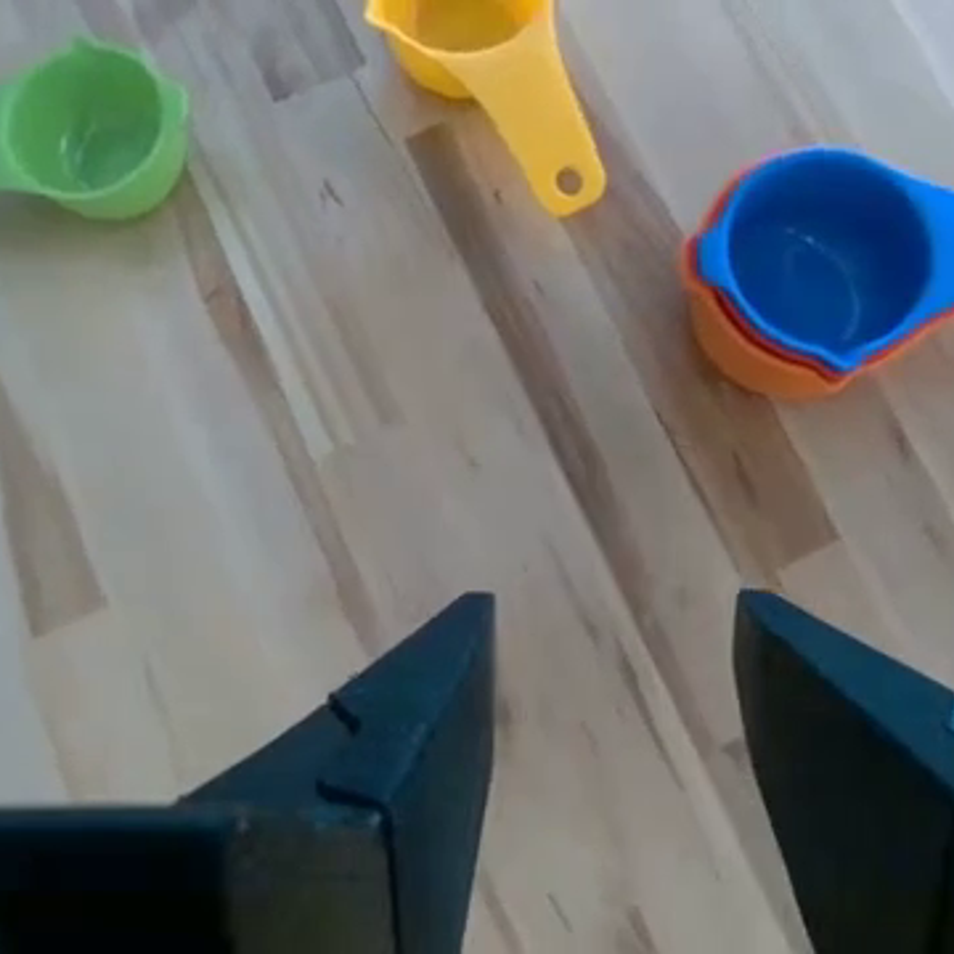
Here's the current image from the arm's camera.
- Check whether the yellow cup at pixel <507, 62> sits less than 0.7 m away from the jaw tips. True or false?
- true
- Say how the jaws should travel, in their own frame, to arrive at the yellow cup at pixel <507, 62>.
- left 0.026 m, up 0.090 m and forward 0.268 m
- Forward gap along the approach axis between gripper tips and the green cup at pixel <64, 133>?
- roughly 0.280 m
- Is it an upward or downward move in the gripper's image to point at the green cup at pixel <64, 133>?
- up
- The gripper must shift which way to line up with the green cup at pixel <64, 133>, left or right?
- left
